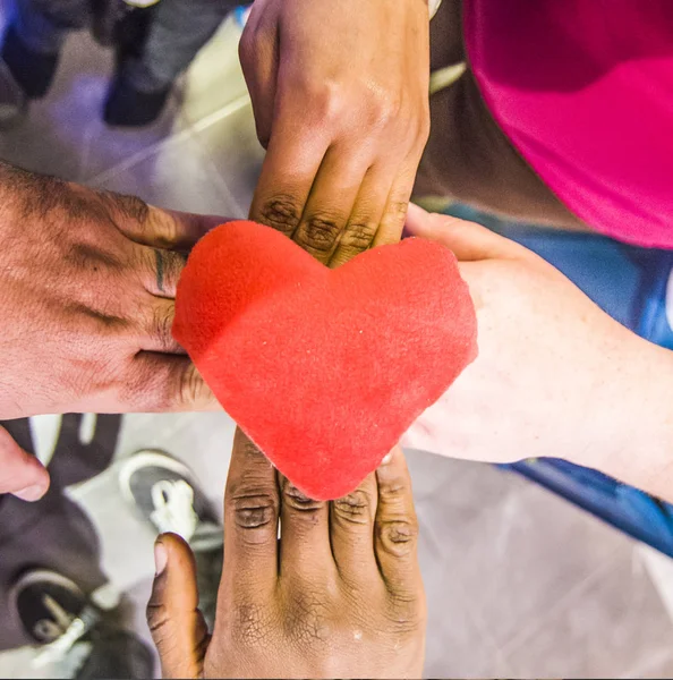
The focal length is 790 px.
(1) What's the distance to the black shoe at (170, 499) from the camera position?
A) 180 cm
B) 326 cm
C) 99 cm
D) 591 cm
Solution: C
